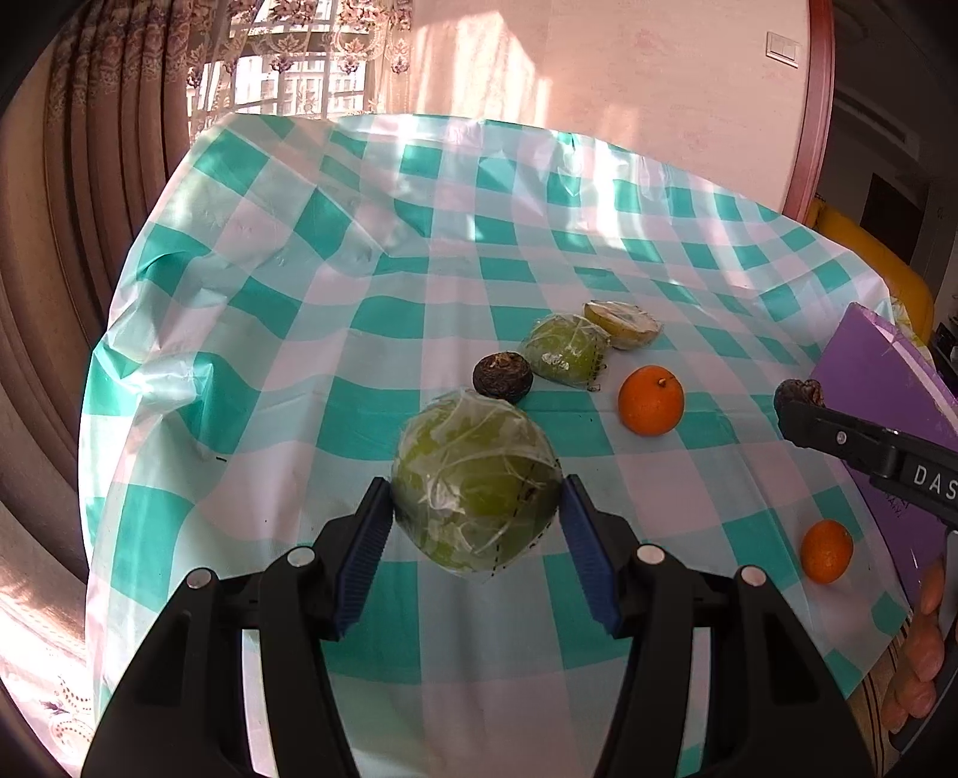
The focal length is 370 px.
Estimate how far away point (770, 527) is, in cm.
16.6
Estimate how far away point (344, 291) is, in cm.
31.5
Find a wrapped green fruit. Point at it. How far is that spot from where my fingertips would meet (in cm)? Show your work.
Where the fingertips would meet: pixel (476, 489), depth ≈ 13.1 cm
Wrapped green fruit: pixel (475, 488), depth ≈ 9.7 cm
Forward = object depth - fingertip depth = 9.7 - 13.1 = -3.4 cm
Right of the fingertips ≈ 0.0 cm
Down from the fingertips ≈ -0.9 cm
Total distance = √(forward² + right² + down²) = √((-3.4)² + 0.0² + (-0.9)²) = 3.5 cm
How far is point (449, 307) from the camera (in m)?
0.311
